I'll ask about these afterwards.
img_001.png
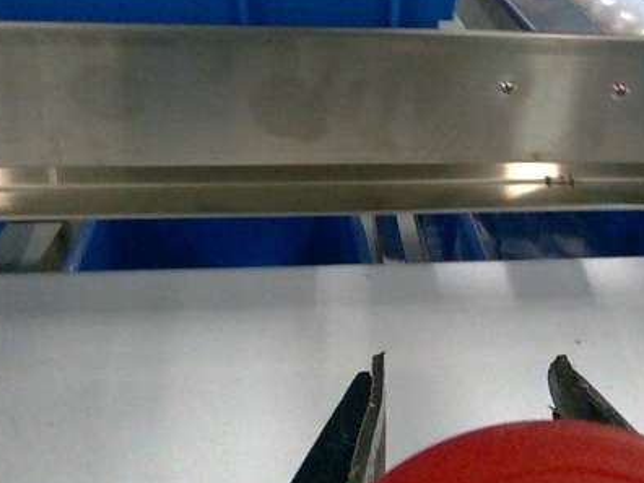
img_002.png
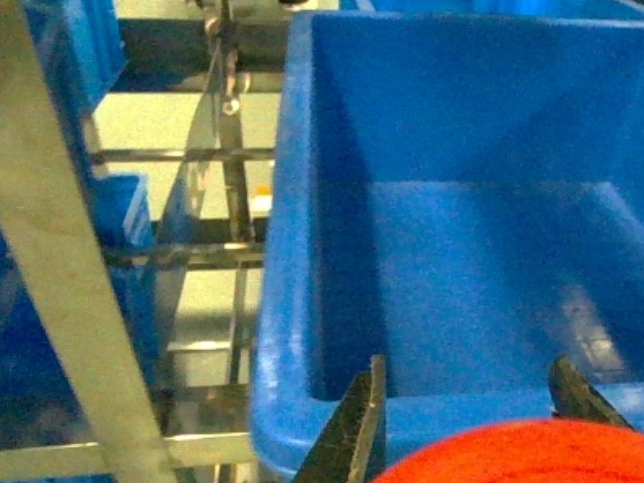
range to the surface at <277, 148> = 355 mm
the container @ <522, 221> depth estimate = 608 mm
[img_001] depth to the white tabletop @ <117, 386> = 376 mm
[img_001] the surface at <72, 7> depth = 301 mm
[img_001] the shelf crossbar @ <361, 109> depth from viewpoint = 316 mm
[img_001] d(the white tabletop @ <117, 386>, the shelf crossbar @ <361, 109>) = 202 mm
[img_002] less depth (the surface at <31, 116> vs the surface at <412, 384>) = The surface at <31, 116>
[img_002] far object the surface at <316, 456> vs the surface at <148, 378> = The surface at <148, 378>
